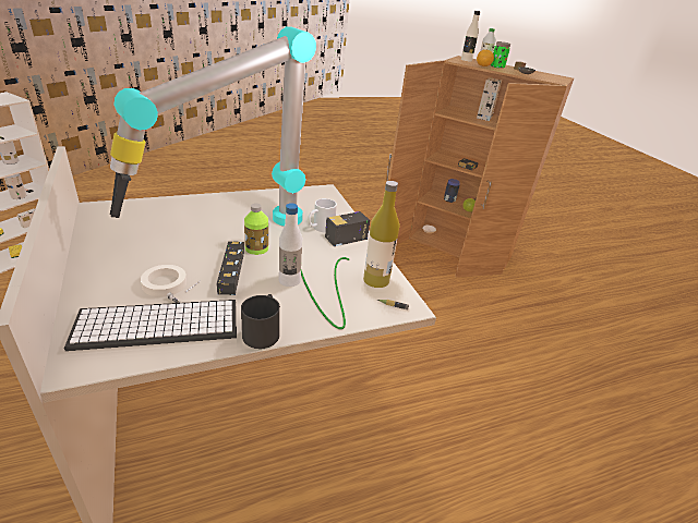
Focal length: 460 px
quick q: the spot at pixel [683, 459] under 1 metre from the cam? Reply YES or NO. NO
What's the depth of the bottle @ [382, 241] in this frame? approximately 1.20 metres
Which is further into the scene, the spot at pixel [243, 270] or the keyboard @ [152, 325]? the spot at pixel [243, 270]
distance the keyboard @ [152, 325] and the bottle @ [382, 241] approximately 0.59 metres
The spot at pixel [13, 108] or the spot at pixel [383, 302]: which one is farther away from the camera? the spot at pixel [13, 108]
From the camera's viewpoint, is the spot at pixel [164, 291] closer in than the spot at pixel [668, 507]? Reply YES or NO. YES
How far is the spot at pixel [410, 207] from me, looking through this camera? approximately 2.78 metres
